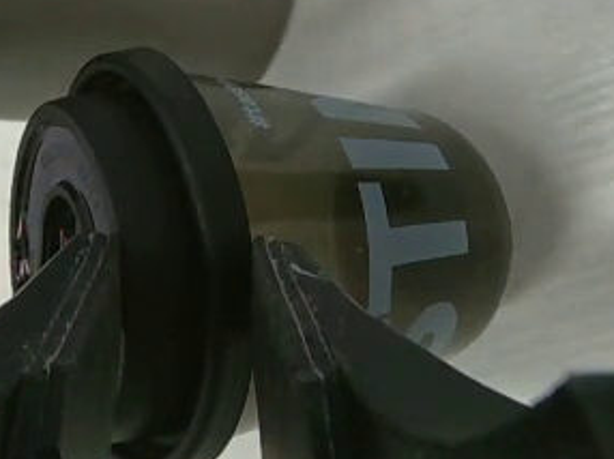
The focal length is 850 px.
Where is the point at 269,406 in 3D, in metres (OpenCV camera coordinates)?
(-0.005, 0.023, 0.117)

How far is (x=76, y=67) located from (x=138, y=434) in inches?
4.54

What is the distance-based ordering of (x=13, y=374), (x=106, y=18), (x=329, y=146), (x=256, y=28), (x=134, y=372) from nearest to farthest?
(x=13, y=374) → (x=134, y=372) → (x=329, y=146) → (x=106, y=18) → (x=256, y=28)

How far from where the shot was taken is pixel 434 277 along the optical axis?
178 mm

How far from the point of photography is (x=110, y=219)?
5.31 inches

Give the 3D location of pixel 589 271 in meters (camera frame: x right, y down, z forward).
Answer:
(0.070, 0.010, 0.227)

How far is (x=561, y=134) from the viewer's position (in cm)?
22.8

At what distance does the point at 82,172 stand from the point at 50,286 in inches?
1.43

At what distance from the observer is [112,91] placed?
0.154 meters

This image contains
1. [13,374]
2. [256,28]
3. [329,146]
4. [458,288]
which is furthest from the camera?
[256,28]

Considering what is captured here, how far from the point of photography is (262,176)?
14.4cm

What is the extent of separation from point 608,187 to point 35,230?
142mm

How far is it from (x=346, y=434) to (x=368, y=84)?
0.201 meters

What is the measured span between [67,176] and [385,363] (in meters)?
0.081

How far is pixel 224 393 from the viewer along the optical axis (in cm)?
13.8

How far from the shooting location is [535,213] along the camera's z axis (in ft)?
0.765

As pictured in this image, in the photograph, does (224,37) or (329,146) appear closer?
(329,146)

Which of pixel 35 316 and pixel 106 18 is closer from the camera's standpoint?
pixel 35 316

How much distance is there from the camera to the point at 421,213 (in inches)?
6.88

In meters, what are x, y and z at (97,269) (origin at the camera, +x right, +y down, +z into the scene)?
(-0.030, 0.006, 0.121)

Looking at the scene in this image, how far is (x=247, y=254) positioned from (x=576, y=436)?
106 millimetres

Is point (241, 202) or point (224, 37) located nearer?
point (241, 202)

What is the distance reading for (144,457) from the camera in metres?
0.146
